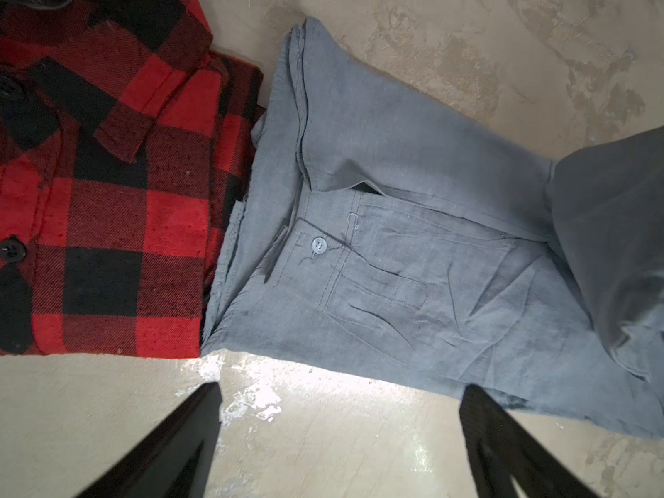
* **the grey shirt located at x=410, y=267 camera distance:** 10.3 inches.
* **pixel x=203, y=316 z-depth:** 7.9 inches.
* **camera range to pixel x=119, y=162:** 6.7 inches.
* **pixel x=325, y=201 to the grey shirt located at x=410, y=267 straight line:** 4.1 inches.
* **viewer distance to pixel x=325, y=201:** 8.7 inches.
